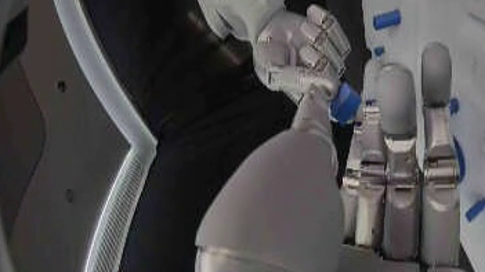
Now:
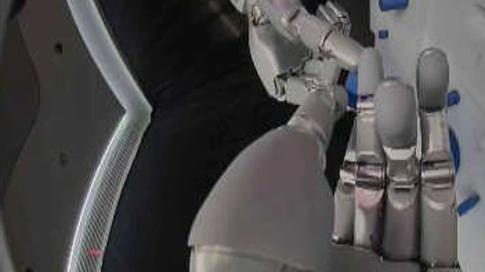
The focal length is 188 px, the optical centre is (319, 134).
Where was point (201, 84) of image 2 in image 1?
[203, 115]
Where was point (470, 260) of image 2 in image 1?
[481, 263]
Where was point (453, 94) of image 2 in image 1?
[454, 102]
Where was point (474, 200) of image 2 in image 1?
[482, 204]
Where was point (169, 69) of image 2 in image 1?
[171, 102]
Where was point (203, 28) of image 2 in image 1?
[203, 60]
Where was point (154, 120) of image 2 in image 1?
[159, 153]
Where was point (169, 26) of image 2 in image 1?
[169, 60]
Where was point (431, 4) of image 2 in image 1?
[423, 18]
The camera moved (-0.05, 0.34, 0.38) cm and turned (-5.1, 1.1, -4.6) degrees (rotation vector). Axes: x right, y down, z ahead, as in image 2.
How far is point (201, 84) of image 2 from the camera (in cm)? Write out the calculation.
Match in image 1: (203, 115)
Lens distortion: too large to triangulate
Depth: about 131.1 cm
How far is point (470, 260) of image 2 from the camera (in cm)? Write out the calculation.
Match in image 1: (481, 263)
Lens distortion: too large to triangulate
Depth: about 16.9 cm
